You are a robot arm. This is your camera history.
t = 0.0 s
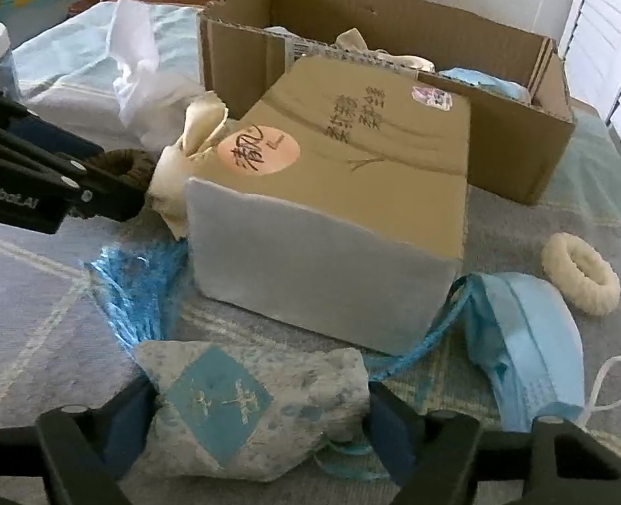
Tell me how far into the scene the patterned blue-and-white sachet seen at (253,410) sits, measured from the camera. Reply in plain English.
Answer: The patterned blue-and-white sachet seen at (253,410) is at a depth of 12.0 centimeters.
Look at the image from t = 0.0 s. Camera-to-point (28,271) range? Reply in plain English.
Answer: The camera is separated from point (28,271) by 19.5 centimeters.
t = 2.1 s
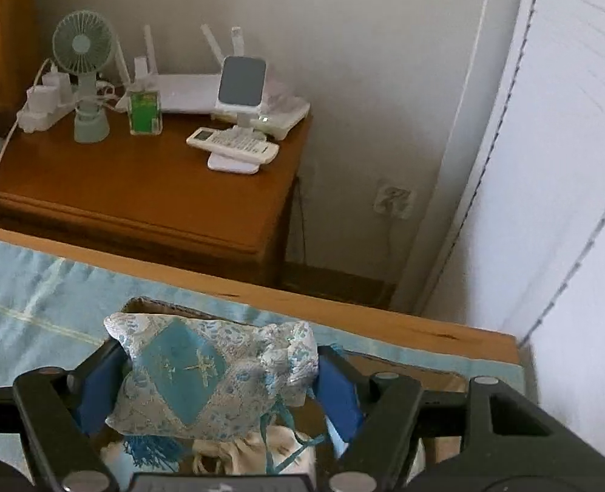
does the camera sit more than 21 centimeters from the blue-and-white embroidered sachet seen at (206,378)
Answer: no
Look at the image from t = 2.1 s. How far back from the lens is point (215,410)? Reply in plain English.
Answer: The range from the camera to point (215,410) is 12.2 centimeters.
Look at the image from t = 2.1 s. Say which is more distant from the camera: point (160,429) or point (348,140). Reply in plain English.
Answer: Measured from the camera, the farther of point (160,429) and point (348,140) is point (348,140).
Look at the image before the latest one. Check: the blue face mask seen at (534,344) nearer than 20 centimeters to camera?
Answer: yes
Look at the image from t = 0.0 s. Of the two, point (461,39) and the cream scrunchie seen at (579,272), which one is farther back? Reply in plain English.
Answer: Of point (461,39) and the cream scrunchie seen at (579,272), the one sitting further away is point (461,39).
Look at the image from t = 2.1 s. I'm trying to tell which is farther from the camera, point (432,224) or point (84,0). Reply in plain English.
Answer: Between point (432,224) and point (84,0), the more distant from the lens is point (432,224).
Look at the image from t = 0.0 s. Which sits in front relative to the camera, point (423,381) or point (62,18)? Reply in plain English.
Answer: Of point (62,18) and point (423,381), the one nearer the lens is point (423,381).
